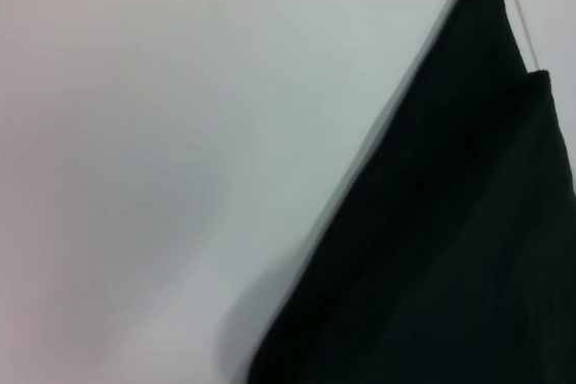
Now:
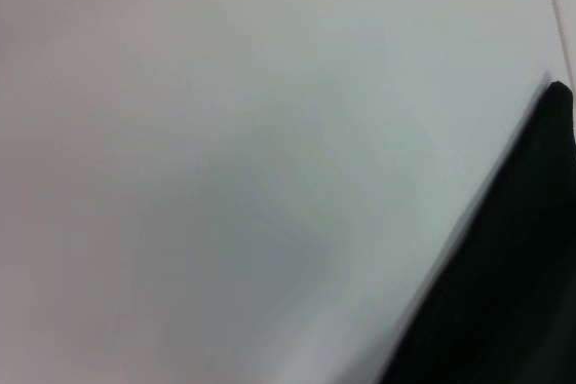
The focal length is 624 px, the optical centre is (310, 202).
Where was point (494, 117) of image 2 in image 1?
[413, 7]
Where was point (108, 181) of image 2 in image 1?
out of view
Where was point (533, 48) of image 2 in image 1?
out of view
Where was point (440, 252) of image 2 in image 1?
[360, 152]
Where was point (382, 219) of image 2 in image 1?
[287, 125]
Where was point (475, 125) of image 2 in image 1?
[391, 18]
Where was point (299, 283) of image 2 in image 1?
[196, 198]
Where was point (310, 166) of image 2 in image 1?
[195, 80]
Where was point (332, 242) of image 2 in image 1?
[230, 155]
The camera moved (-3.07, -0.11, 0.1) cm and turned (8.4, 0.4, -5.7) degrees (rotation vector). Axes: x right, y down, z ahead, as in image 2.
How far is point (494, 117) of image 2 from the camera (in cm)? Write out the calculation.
Match in image 1: (413, 7)
Lens distortion: small
Without the rotation = (413, 7) rotated by (-8.4, -0.4, 5.7) degrees = (419, 114)
Shift in x = 419 - 494 = -75 px
Pixels from centre = 419 - 310 = 109 px
Depth = (focal length · move right - pixels from centre · move ahead) / shift = (624 · (-3.07) - 109 · 0.1) / (-75) = (-1915.68 - 10.9) / (-75) = -1926.58 / (-75) = 25.7 cm
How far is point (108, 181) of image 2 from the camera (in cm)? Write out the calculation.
Match in image 1: out of view, so can't triangulate
Depth by eye ≈ 12.8 cm
